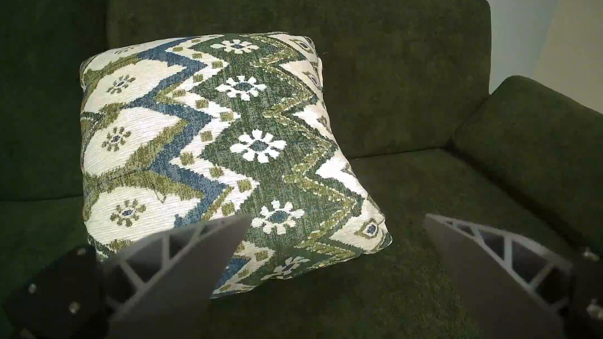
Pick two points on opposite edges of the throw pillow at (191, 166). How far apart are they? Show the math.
True size ≈ 32.9 cm
Edge pixels: (83, 199), (330, 124)
Size in the image = √((330 − 83)² + (199 − 124)²) = 258 px
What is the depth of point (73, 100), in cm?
41.0
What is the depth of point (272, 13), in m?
0.526
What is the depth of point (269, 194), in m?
0.299
